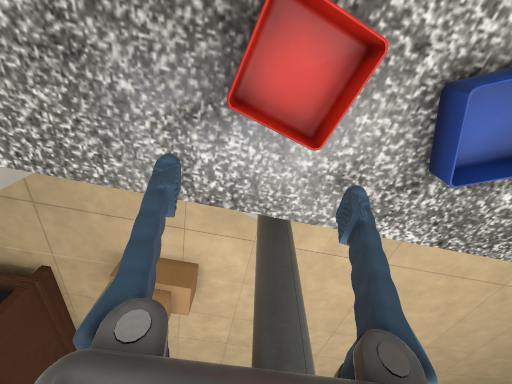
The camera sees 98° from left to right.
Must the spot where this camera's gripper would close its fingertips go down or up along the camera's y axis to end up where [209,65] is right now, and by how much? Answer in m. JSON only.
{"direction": "up", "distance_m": 0.142}

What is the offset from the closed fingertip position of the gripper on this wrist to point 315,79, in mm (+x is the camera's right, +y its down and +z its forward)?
(64, -127, 83)

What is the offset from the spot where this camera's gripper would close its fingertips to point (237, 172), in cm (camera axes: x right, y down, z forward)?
(-3.2, -2.5, 15.1)

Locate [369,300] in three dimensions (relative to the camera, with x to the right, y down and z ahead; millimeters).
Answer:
(47, 45, 92)

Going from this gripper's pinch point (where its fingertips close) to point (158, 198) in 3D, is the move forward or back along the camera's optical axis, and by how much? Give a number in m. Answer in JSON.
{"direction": "back", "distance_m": 0.055}

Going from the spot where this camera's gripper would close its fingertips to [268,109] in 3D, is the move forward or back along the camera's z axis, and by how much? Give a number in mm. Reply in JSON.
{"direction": "forward", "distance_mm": 101}

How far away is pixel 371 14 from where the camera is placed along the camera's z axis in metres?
0.230

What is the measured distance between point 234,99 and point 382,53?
0.157 m

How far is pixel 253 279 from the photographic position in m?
1.814

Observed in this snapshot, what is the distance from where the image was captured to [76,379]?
1.71 inches

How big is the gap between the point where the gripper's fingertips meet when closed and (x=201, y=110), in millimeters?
164

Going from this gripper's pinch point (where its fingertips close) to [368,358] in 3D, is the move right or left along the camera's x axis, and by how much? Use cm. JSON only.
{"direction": "right", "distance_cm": 2.8}

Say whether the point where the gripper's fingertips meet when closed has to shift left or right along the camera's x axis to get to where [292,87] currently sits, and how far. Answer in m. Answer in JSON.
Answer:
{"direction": "right", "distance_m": 0.038}

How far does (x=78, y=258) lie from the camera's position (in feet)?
5.733

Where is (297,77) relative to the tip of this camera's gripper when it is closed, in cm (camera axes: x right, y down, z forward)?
(4.3, -12.9, 8.2)

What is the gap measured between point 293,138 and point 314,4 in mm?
125

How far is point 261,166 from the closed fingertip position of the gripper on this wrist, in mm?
149

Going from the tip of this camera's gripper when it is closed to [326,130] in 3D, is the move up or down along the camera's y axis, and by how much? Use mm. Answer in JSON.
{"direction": "up", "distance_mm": 68}

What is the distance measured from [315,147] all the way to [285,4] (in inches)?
5.79

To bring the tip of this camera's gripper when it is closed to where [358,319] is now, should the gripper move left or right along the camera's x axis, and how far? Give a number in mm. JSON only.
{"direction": "right", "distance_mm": 40}
